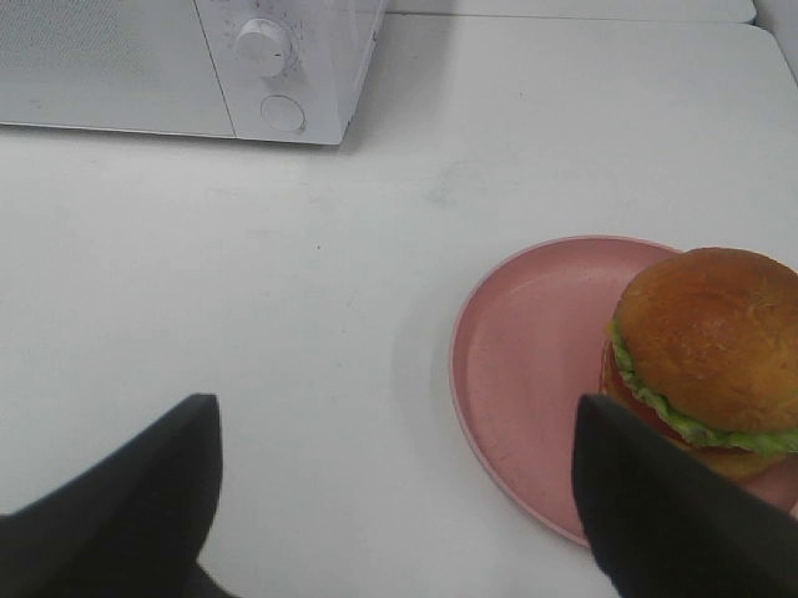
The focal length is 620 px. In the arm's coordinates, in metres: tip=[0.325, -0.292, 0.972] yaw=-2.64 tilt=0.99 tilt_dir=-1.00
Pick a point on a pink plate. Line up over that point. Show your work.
Pink plate: pixel (538, 361)
Going straight down, the gripper lands: below the picture
Offset right in the picture ≈ 0.068 m
Offset up in the picture ≈ 0.137 m
Picture right, in the arm's axes = (cos(yaw), sin(yaw)) = (cos(-2.64), sin(-2.64)) = (-0.877, -0.481)
Picture up, in the arm's axes = (-sin(yaw), cos(yaw)) = (0.481, -0.877)
Move = offset right × picture right + offset up × picture up = 0.068 × (-0.877, -0.481) + 0.137 × (0.481, -0.877) = (0.006, -0.153) m
Target = tip + move = (0.325, -0.292) + (0.006, -0.153) = (0.331, -0.445) m
Length of the move = √(0.006² + (-0.153)²) = 0.153 m
Lined up already (within 0.02 m)? 0.153 ≥ 0.02, so no
